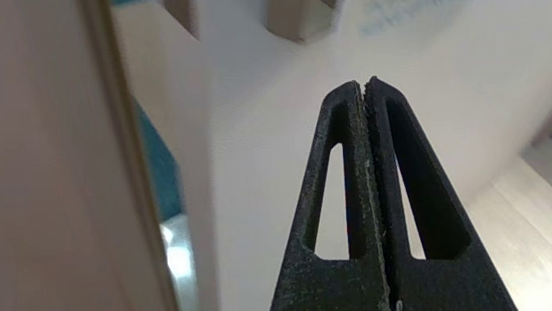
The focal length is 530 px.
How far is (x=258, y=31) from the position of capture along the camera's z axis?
258 millimetres

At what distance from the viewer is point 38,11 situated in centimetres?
29.8

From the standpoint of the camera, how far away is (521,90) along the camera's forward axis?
2.558 ft

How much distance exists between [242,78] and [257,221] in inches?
6.28

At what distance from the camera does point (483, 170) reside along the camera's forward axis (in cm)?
99.9

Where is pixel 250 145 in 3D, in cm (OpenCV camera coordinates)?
(-1.6, -0.7, 32.8)

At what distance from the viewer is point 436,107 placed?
54.4cm

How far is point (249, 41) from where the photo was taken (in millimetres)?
260

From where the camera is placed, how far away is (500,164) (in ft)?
3.648

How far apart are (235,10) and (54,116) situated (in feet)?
0.643

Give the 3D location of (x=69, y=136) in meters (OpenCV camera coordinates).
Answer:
(-0.150, -0.015, 0.392)

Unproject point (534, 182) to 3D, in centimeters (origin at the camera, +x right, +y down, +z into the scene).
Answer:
(59.5, 6.1, 117.3)

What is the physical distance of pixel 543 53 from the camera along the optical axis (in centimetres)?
71.8

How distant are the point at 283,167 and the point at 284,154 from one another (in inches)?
0.65

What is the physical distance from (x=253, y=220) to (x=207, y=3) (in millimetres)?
210

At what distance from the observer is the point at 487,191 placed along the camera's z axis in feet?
3.771

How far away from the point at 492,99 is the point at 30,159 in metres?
0.564
